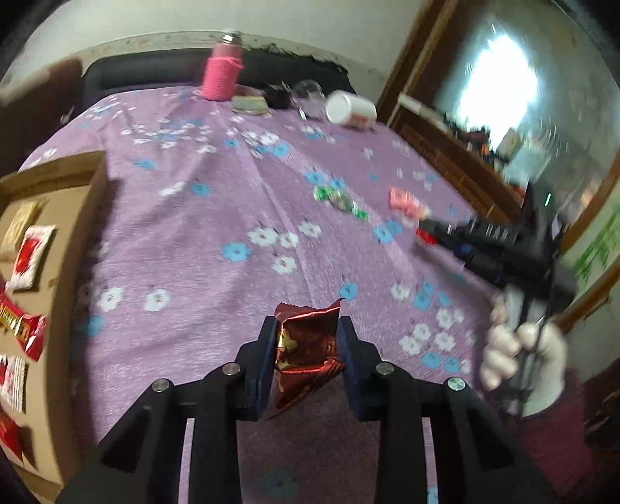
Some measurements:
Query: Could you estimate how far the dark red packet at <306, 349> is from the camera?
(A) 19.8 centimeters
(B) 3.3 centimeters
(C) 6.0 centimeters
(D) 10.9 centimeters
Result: D
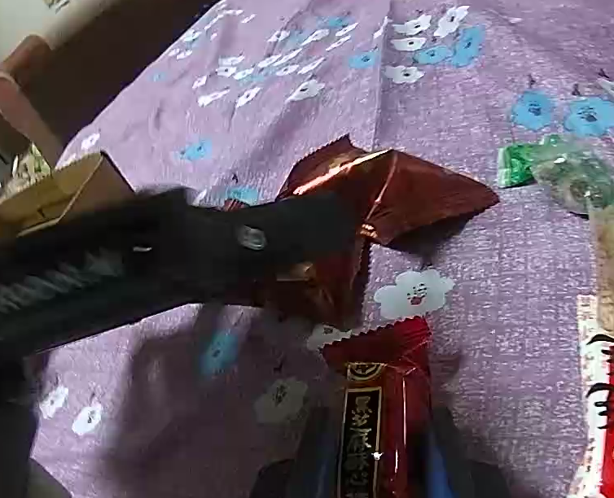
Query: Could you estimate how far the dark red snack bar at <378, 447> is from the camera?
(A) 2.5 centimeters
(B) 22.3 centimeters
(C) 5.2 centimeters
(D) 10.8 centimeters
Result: D
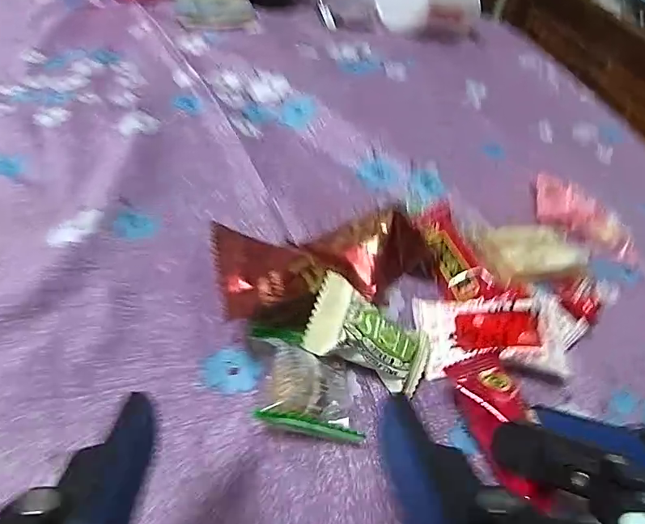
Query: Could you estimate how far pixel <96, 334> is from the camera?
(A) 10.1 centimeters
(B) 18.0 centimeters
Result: B
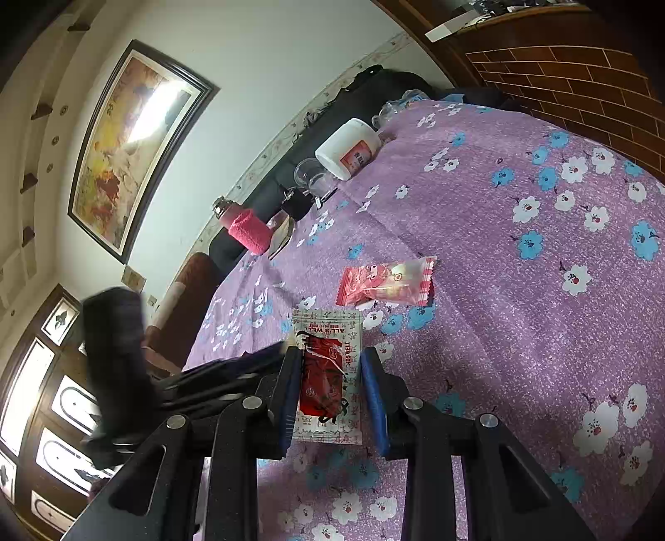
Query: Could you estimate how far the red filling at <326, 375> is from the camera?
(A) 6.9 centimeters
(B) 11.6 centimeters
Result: B
